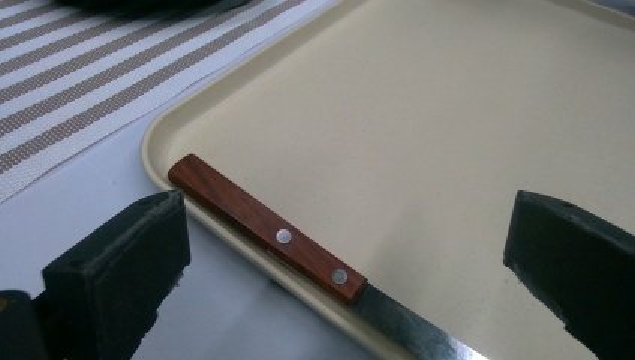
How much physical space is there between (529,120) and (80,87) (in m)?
0.28

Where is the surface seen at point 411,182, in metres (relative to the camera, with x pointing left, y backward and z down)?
(-0.049, -0.171, 0.001)

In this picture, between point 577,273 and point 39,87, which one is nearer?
point 577,273

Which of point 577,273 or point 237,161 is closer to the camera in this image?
point 577,273

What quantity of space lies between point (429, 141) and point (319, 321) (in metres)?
0.12

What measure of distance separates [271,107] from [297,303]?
0.11 metres

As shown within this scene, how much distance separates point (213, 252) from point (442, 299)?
0.324ft

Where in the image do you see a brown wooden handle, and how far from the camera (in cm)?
(265, 228), 13.5 cm

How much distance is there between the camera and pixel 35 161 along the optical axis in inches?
6.05

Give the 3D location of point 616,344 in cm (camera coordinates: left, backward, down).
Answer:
(-5.6, -6.1, 3.1)

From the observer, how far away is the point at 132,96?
0.609 ft

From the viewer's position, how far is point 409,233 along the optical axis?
0.15 meters

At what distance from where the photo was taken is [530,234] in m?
0.08

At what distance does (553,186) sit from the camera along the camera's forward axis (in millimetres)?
181

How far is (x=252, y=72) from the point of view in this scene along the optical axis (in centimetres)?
19.9

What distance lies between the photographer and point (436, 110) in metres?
0.21

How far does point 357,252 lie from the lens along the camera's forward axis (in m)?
0.14

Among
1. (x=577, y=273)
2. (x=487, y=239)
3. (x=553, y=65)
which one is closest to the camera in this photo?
(x=577, y=273)
